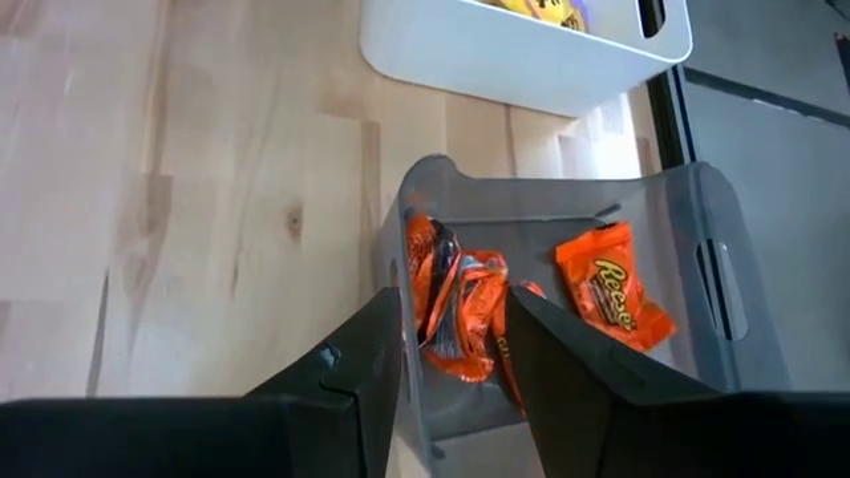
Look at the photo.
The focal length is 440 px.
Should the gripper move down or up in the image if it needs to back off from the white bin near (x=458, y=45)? down
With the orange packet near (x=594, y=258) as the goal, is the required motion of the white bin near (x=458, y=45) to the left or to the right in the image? right
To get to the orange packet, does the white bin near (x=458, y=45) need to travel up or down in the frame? down
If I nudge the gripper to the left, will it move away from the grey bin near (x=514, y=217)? yep
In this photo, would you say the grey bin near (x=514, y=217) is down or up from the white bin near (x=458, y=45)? down
